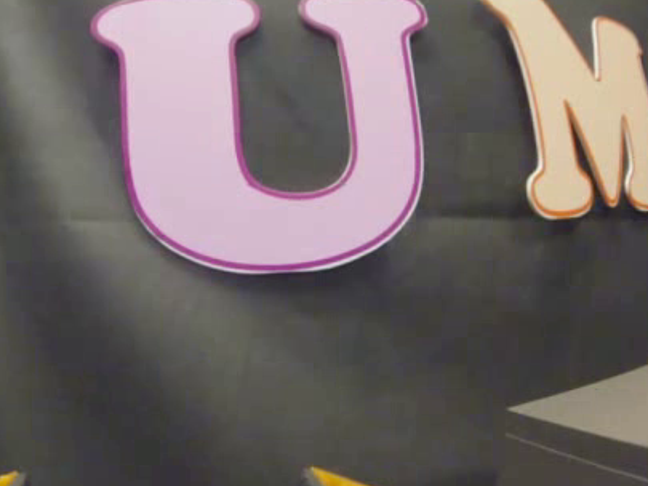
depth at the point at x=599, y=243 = 46.6 cm
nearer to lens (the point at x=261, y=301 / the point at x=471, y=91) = The point at x=261, y=301
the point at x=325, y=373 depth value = 36.3 cm
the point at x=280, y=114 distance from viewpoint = 38.3 cm
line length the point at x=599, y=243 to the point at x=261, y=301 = 34.0 cm
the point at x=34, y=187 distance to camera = 32.4 cm
